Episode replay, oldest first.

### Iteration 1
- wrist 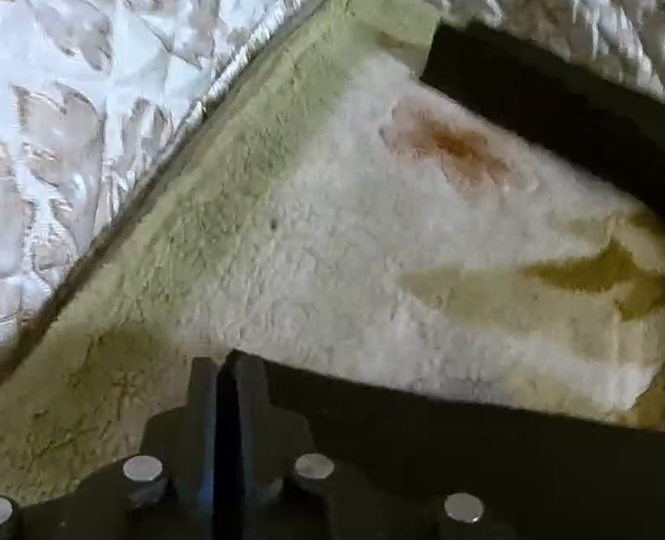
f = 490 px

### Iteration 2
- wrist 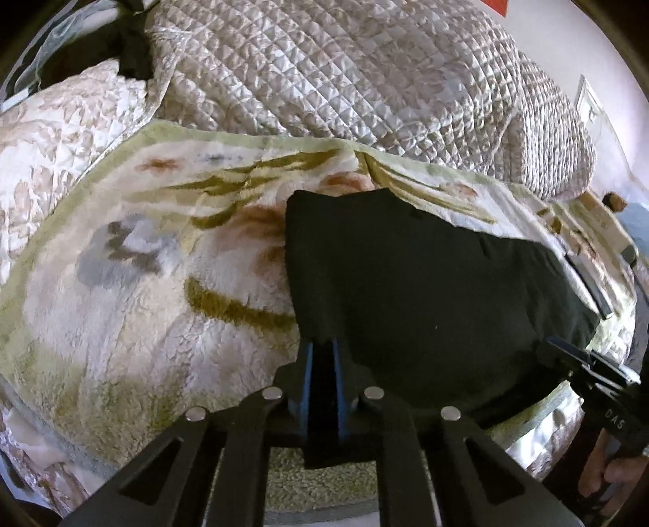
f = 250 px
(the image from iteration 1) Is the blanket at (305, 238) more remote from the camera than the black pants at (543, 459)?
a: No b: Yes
b
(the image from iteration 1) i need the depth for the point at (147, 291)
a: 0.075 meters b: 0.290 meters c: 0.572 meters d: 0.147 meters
d
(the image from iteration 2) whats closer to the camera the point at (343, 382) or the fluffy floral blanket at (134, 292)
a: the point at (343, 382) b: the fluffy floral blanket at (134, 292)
a
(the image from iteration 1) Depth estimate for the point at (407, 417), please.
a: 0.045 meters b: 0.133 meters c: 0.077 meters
b
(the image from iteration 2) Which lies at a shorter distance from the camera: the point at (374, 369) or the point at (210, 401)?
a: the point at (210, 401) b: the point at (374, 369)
a
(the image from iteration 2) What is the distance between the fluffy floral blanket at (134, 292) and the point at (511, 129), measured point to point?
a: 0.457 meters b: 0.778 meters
b
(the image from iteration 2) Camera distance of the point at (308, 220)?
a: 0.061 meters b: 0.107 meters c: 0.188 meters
c
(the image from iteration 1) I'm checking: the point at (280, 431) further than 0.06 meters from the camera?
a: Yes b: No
a
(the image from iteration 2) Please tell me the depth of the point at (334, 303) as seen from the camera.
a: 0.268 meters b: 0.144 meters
b
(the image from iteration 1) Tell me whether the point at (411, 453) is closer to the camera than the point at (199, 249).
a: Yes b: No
a
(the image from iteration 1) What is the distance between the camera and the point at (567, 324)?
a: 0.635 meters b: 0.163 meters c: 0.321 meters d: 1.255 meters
b
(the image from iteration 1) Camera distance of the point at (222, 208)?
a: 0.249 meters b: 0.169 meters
b
